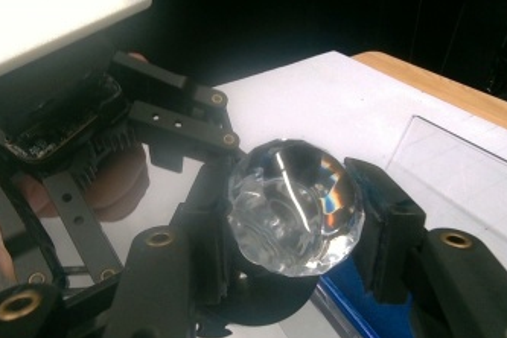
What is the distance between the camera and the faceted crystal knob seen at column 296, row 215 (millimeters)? Estimated at 85 mm.
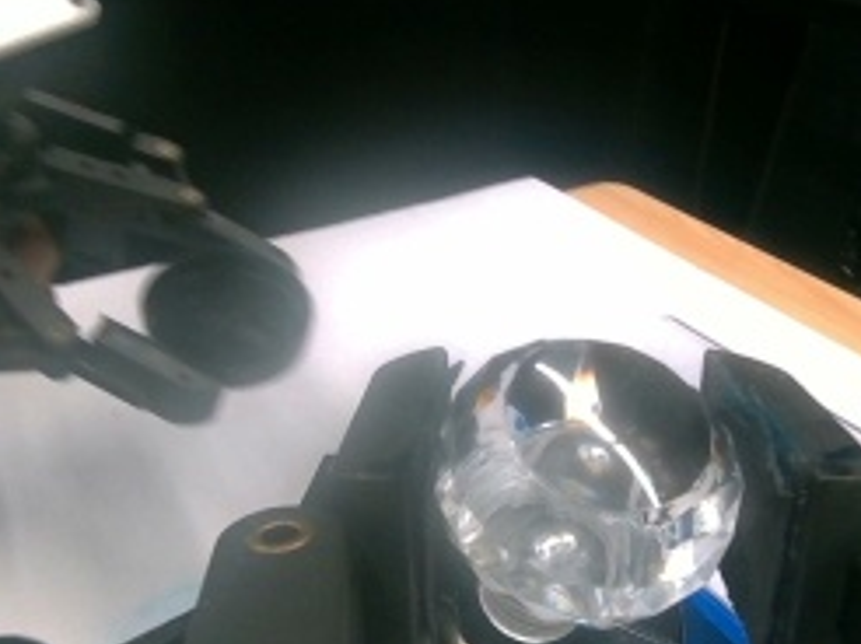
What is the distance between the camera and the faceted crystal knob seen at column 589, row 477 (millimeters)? Estimated at 89 mm.
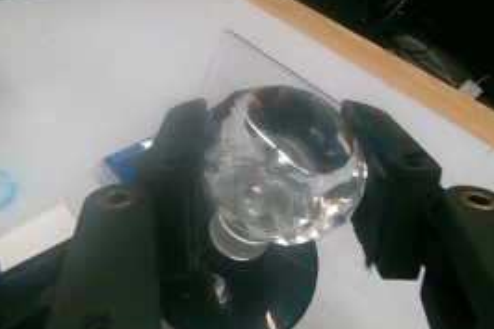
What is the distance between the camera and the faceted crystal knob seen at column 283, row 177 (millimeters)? Estimated at 85 mm.
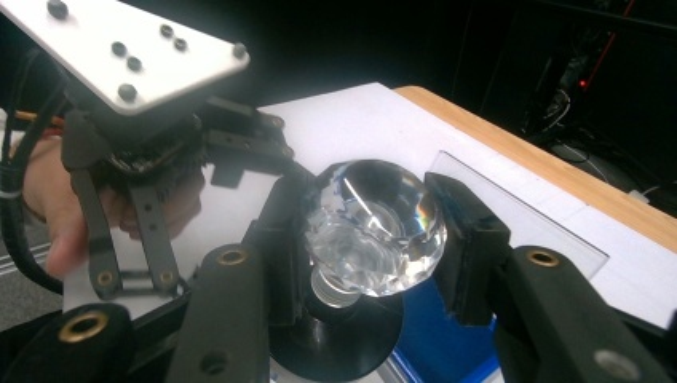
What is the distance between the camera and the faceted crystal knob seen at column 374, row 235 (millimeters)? Estimated at 84 mm.
